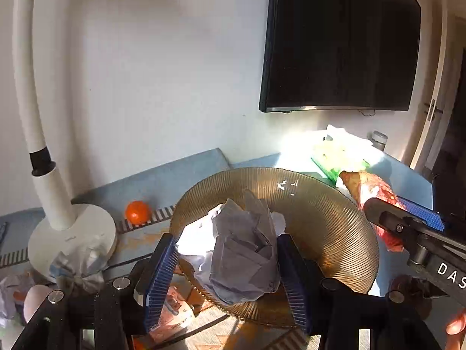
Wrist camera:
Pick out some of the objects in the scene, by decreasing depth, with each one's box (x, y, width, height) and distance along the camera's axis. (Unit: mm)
orange fruit: [124, 200, 27, 25]; 343 mm
amber glass bowl: [170, 167, 209, 160]; 339 mm

